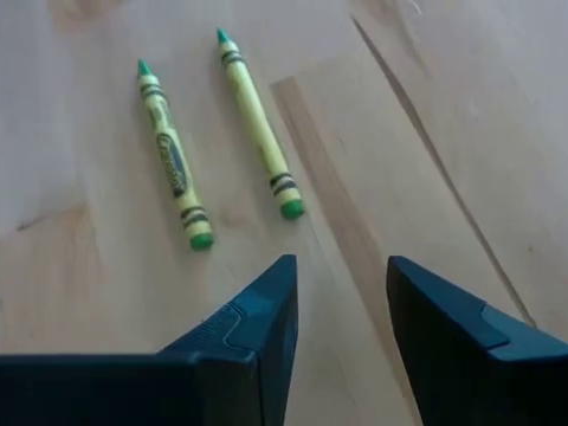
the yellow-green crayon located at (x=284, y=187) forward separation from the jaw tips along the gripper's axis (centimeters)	3.6
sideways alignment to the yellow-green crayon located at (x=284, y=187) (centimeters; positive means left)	2.2
